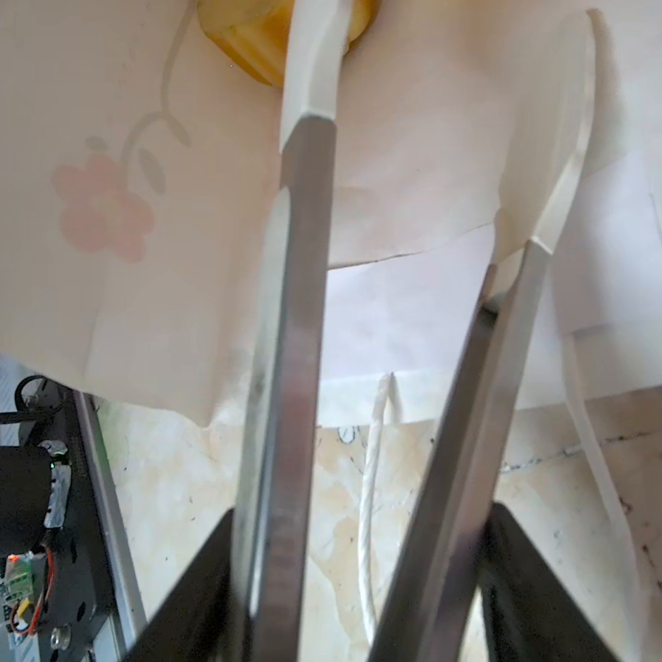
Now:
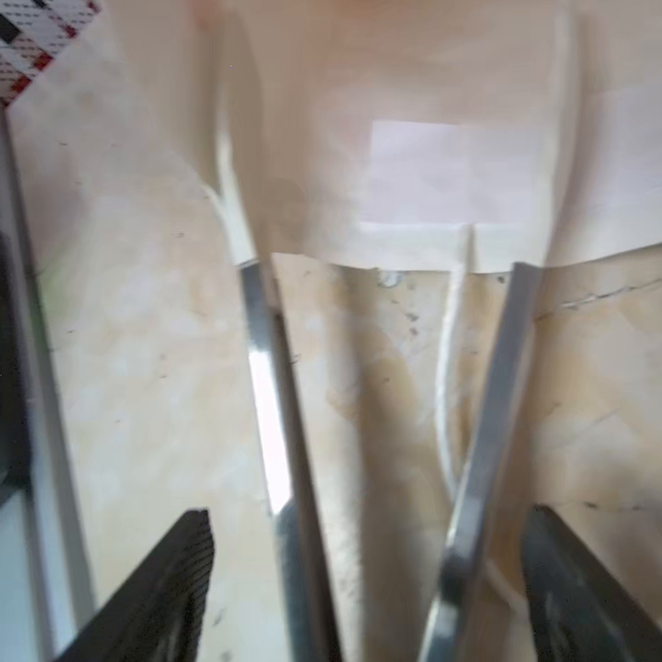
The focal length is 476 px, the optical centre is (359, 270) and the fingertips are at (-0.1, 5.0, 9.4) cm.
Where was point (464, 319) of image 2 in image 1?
[394, 476]
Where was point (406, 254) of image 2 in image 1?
[343, 410]
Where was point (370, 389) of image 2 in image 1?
[340, 548]
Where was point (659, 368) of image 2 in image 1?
[566, 549]
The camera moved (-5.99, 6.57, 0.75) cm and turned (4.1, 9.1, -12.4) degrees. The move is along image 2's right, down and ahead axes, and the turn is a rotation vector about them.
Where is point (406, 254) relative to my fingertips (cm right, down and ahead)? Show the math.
Match in image 1: (343, 410)
Lens distortion: small
Corrected for the turn = (343, 410) rotated by (-4.1, -9.1, 12.4) degrees = (230, 436)
Disparity in y = 436 - 254 = 182 px
Pixels from centre = 436 - 270 = 166 px
Depth = (focal length * move down - pixels from centre * move ahead) / disparity = (476 * 6.57 - 166 * 0.75) / 182 = (3127.32 - 124.5) / 182 = 3002.82 / 182 = 16.5 cm
Right of the camera = (x - centre x) * depth / focal length = (406 - 359) * 16.5 / 476 = 1.6 cm
Down from the camera = (y - centre y) * depth / focal length = (254 - 270) * 16.5 / 476 = -0.6 cm
From the fingertips = (right, down, depth) - fingertips = (1.6, -0.6, 16.5) - (-0.1, 5.0, 9.4) = (1.7, -5.6, 7.1) cm
Between the fingers? no
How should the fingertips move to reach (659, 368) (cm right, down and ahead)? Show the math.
Match in image 1: (566, 549)
Lens distortion: small
Corrected for the turn = (566, 549) rotated by (-4.1, -9.1, 12.4) degrees = (422, 613)
Disparity in y = 613 - 368 = 245 px
Pixels from centre = 613 - 270 = 343 px
Depth = (focal length * move down - pixels from centre * move ahead) / disparity = (476 * 6.57 - 343 * 0.75) / 245 = (3127.32 - 257.25) / 245 = 2870.07 / 245 = 11.7 cm
Right of the camera = (x - centre x) * depth / focal length = (659 - 359) * 11.7 / 476 = 7.4 cm
Down from the camera = (y - centre y) * depth / focal length = (368 - 270) * 11.7 / 476 = 2.4 cm
From the fingertips = (right, down, depth) - fingertips = (7.4, 2.4, 11.7) - (-0.1, 5.0, 9.4) = (7.5, -2.6, 2.3) cm
Between the fingers? no
